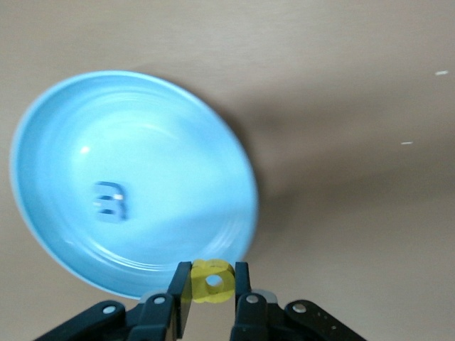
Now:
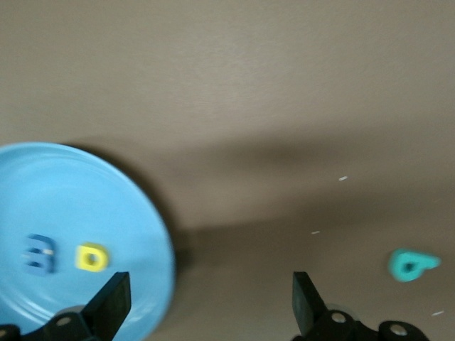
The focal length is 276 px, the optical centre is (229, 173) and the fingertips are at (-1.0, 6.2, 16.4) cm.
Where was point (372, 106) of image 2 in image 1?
out of view
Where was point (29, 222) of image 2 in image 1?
[95, 168]
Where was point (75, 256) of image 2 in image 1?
[146, 199]
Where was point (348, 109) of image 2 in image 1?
out of view
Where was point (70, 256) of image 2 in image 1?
[142, 201]
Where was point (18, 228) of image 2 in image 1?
[85, 176]
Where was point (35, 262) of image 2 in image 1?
[107, 209]
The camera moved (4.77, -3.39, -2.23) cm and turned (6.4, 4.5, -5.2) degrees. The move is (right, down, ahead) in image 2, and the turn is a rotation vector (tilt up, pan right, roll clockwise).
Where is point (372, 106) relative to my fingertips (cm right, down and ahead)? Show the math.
Same point in image 1: out of view, so can't triangulate
Estimated depth ≈ 20.6 cm
Right of the camera = (x - centre x) · depth / focal length = (372 - 229) · 20.6 / 276 = 10.7 cm
Down from the camera = (y - centre y) · depth / focal length = (106 - 173) · 20.6 / 276 = -5.0 cm
From the fingertips = (right, down, depth) - fingertips = (10.7, -5.0, 20.6) - (-1.0, 6.2, 16.4) = (11.7, -11.2, 4.2) cm
Is that point where the fingertips would close? no
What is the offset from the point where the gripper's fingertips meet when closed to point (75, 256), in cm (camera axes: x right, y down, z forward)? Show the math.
Same point in image 1: (146, 199)
Lens distortion: small
Corrected for the turn = (146, 199) rotated by (-6.4, -4.5, 5.2) degrees = (117, 223)
Shift in x = 117 - 75 = 42 px
Pixels from centre = 117 - 229 = -112 px
Depth = (focal length · move right - pixels from centre · move ahead) / shift = (276 · 4.77 - (-112) · (-2.23)) / 42 = (1316.52 - 249.76) / 42 = 1066.76 / 42 = 25.4 cm
Right of the camera ≈ -14.3 cm
Down from the camera ≈ 7.7 cm
From the fingertips = (right, down, depth) - fingertips = (-14.3, 7.7, 25.4) - (-1.0, 6.2, 16.4) = (-13.3, 1.5, 9.0) cm
Is that point where the fingertips would close? no
